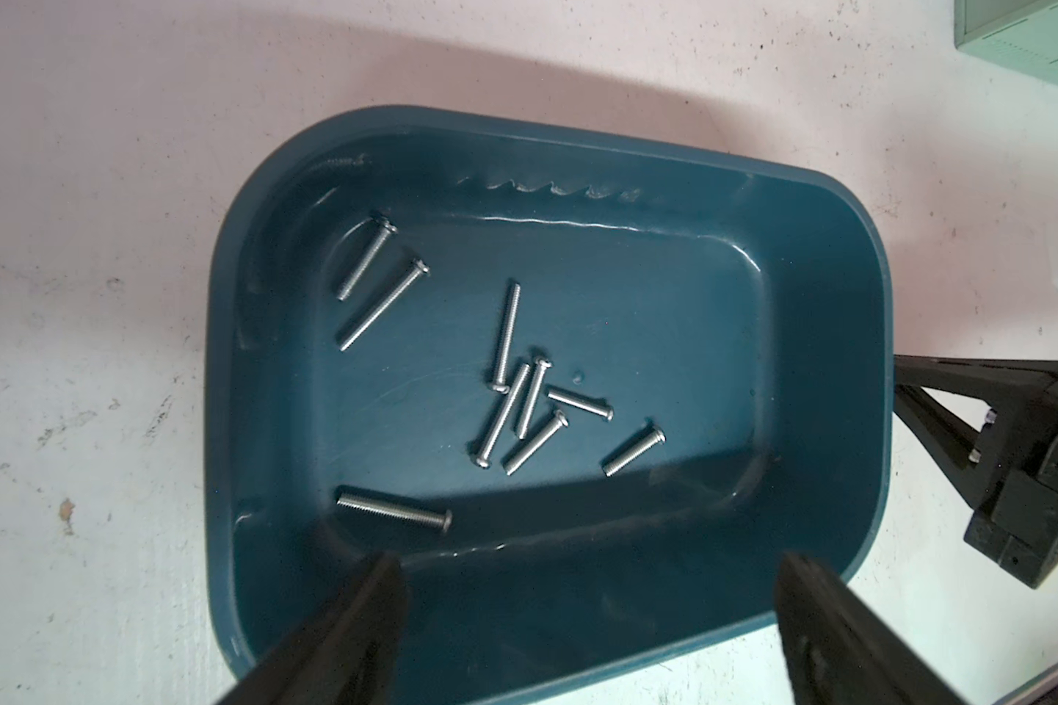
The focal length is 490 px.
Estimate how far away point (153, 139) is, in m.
0.17
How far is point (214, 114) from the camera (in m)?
0.17
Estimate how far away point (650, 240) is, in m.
0.24
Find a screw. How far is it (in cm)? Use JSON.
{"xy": [420, 269], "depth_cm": 19.5}
